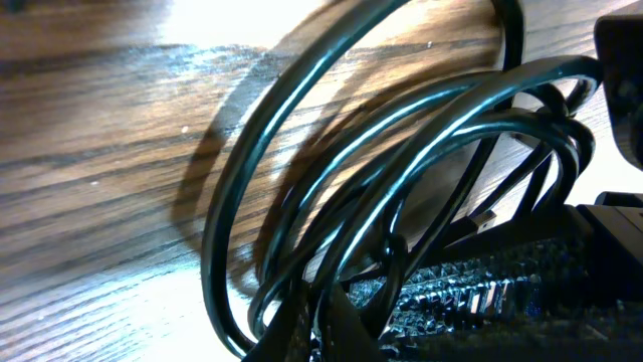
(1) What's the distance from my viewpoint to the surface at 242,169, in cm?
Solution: Approximately 6.6 cm.
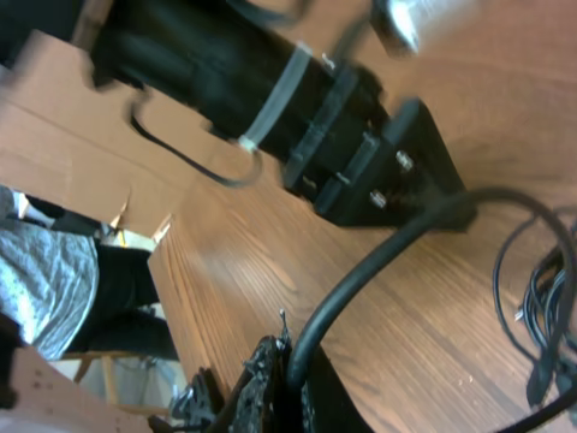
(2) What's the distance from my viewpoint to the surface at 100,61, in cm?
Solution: Approximately 19.1 cm.
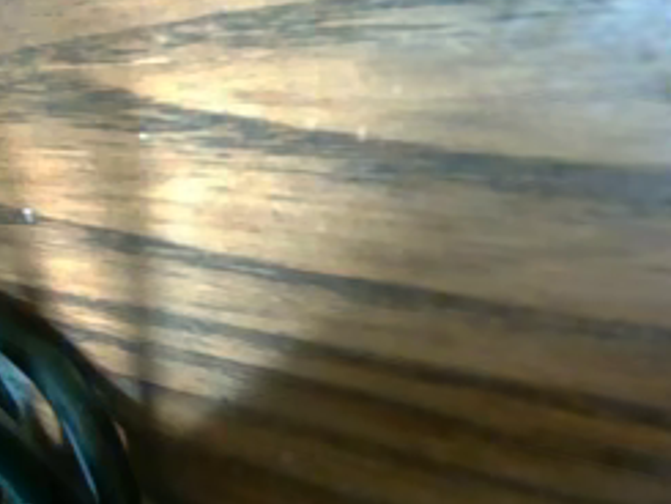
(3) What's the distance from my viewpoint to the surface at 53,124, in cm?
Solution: Approximately 7.7 cm.
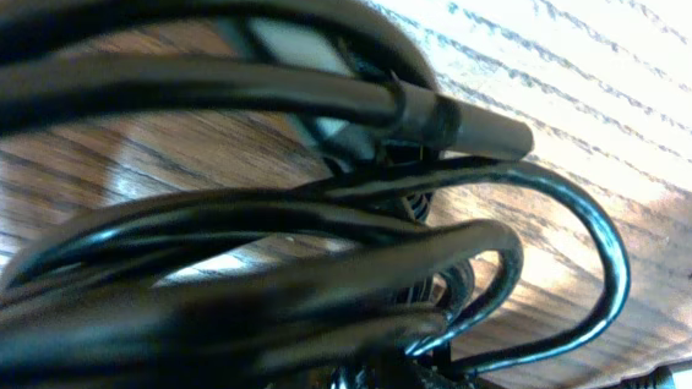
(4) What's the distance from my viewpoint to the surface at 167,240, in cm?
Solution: Approximately 6.5 cm.
